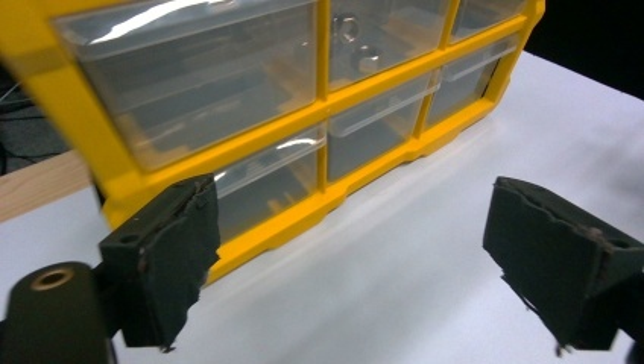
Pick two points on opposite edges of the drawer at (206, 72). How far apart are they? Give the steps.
Physical size ~ 11.3 cm
Opposite edges: (99, 94), (315, 51)
Apparent size = sqrt((315 - 99)**2 + (94 - 51)**2) = 220 px
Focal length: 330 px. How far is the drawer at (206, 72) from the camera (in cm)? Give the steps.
Depth = focal length * physical size / apparent size = 330 * 11.3 / 220 = 17.0 cm
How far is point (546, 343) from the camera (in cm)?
23.5
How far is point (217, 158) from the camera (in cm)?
19.2
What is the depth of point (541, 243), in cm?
7.5
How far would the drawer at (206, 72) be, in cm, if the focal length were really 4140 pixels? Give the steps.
Depth = focal length * physical size / apparent size = 4140 * 11.3 / 220 = 212.6 cm
